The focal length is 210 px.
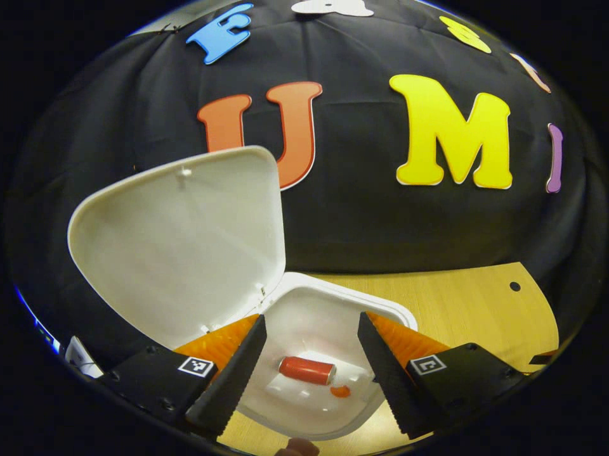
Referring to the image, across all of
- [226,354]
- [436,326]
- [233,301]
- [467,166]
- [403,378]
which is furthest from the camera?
[436,326]

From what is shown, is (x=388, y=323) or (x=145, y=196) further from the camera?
(x=388, y=323)

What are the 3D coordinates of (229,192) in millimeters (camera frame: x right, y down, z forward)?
(-59, -31, 149)

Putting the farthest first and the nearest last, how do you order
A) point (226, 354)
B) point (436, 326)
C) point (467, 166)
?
1. point (436, 326)
2. point (467, 166)
3. point (226, 354)

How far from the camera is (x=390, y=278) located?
0.56m

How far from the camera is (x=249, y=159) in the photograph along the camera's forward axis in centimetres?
15.1

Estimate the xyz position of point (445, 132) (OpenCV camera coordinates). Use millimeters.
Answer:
(290, -233, 302)

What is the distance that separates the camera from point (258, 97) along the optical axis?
34.1cm

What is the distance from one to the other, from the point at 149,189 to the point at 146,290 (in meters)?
0.08

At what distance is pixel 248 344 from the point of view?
9.8cm

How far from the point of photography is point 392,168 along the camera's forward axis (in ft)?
1.21

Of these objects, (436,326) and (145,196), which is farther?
(436,326)

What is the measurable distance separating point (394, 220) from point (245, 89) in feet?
1.57

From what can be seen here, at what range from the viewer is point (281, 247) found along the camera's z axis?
0.23 metres

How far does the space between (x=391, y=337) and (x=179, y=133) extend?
0.59 metres

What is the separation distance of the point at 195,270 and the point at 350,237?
0.37 m

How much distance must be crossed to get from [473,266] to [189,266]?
753 millimetres

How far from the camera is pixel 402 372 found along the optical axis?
6.0 centimetres

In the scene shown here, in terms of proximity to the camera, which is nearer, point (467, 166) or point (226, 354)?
point (226, 354)

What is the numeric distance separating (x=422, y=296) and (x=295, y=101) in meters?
0.64

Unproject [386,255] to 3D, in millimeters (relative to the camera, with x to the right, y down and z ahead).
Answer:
(208, 79, 481)

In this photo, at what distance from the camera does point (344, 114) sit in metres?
0.34

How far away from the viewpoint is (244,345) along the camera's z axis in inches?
3.71
